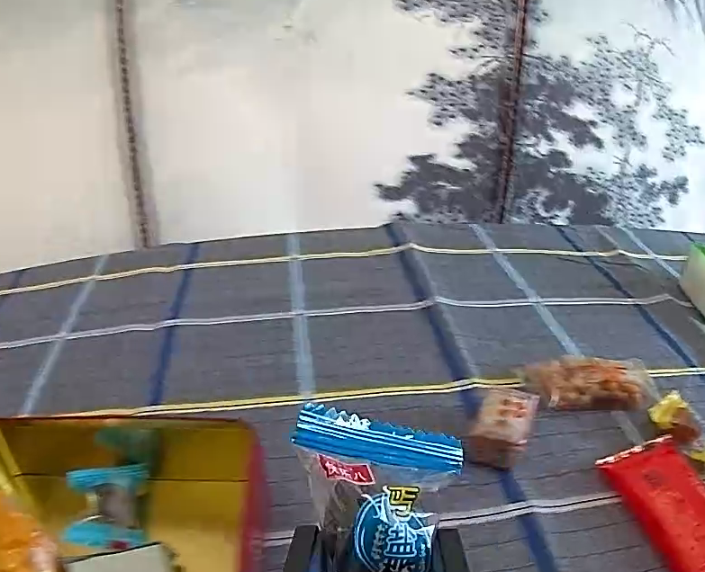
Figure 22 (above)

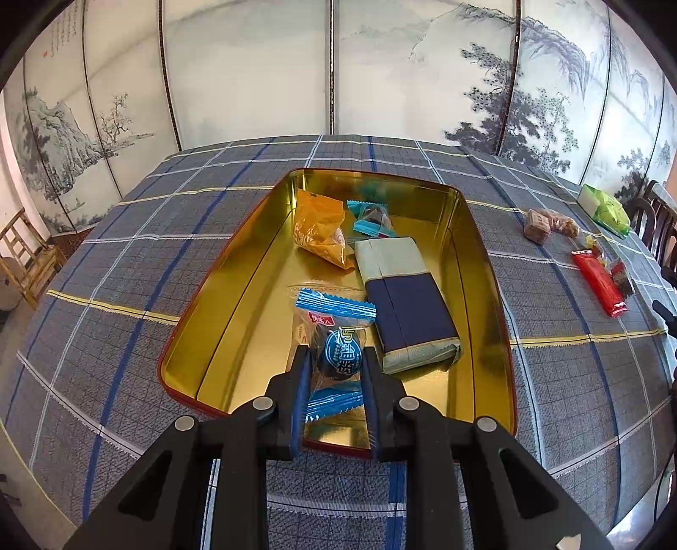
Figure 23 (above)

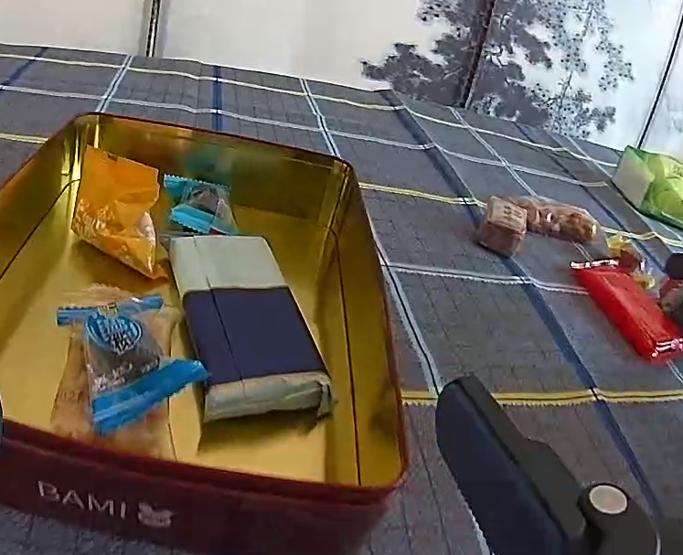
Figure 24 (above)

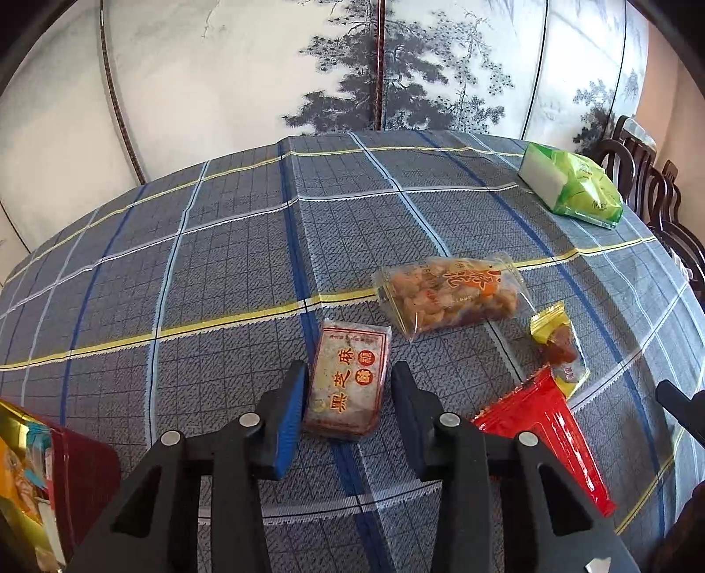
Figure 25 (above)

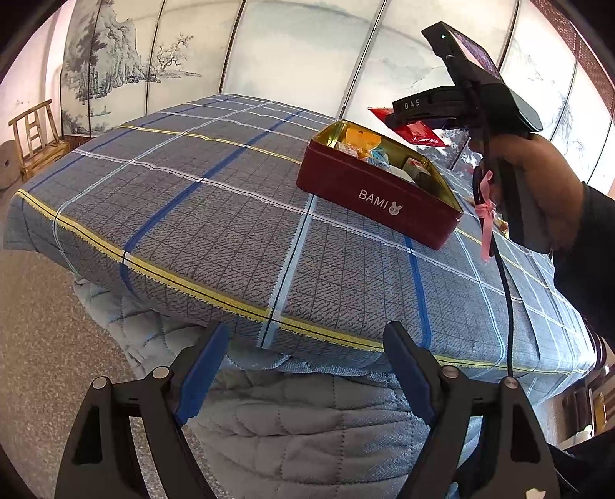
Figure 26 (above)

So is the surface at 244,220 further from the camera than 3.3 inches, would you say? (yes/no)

yes

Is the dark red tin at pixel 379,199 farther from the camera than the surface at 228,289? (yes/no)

yes

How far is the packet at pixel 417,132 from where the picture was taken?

Roughly 9 inches from the viewpoint.

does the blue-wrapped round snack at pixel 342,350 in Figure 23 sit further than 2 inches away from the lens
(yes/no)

yes

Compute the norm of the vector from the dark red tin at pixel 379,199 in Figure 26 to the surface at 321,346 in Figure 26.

I'd say 6 inches.

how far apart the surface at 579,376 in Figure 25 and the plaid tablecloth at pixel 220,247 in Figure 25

Straight line: 10 inches.

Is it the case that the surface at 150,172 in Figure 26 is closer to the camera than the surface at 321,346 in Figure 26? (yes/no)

no

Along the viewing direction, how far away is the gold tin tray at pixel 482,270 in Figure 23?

Depth: 6 inches.

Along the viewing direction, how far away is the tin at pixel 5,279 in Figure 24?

The tin at pixel 5,279 in Figure 24 sits about 10 inches away.

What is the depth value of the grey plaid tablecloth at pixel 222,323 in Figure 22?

I'd say 17 inches.

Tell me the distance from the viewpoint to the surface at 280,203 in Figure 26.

About 8 inches from the camera.

